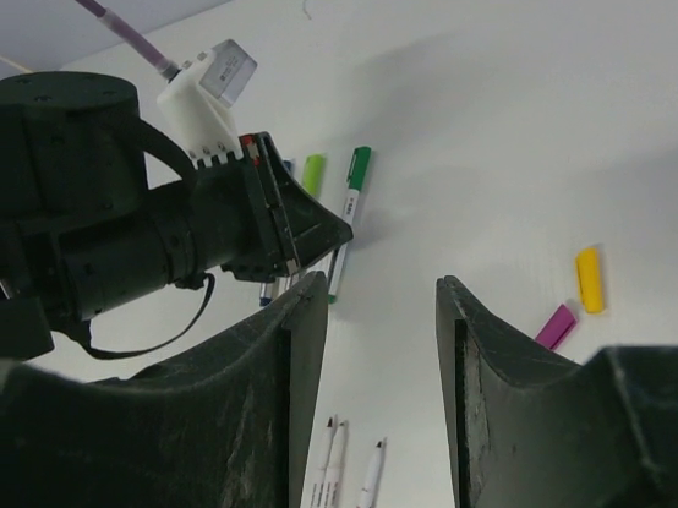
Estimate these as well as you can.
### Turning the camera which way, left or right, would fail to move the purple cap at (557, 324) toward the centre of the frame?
left

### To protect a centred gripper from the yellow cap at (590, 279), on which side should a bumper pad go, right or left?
right

